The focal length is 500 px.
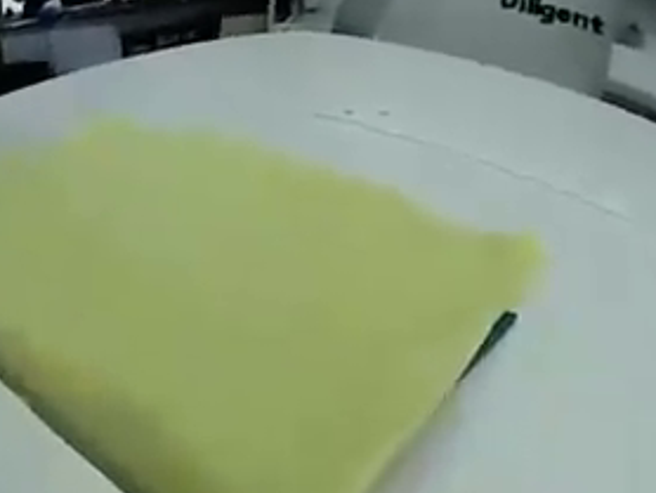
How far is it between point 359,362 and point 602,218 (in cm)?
25.9

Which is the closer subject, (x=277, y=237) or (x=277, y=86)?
(x=277, y=237)

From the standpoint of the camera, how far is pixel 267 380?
155mm

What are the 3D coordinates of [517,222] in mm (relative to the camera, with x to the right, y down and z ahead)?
(119, -18, 297)

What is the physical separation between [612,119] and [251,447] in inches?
30.34

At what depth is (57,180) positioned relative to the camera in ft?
0.96

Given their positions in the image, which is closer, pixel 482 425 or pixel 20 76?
pixel 482 425

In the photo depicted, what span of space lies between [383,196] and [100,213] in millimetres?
162

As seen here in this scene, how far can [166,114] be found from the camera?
0.44 meters

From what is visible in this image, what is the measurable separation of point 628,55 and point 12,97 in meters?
1.92

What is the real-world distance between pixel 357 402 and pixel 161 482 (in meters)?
0.07

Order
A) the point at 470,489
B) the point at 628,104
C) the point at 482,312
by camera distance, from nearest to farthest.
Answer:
the point at 470,489, the point at 482,312, the point at 628,104

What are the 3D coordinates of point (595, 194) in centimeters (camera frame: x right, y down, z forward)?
(22.0, -5.0, 36.9)

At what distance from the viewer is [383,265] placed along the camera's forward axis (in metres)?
0.22

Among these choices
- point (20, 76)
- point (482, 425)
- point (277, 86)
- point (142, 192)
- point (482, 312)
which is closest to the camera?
point (482, 425)

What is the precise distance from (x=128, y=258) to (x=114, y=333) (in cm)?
5.5

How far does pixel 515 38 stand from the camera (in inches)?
89.33

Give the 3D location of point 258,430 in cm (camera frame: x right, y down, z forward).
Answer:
(-2.0, 5.3, 13.7)

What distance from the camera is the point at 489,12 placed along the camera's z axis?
2281mm

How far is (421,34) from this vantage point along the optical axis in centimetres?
250.2

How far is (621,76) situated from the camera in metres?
1.59

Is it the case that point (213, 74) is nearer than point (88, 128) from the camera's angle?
No

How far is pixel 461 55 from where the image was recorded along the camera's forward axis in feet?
8.02
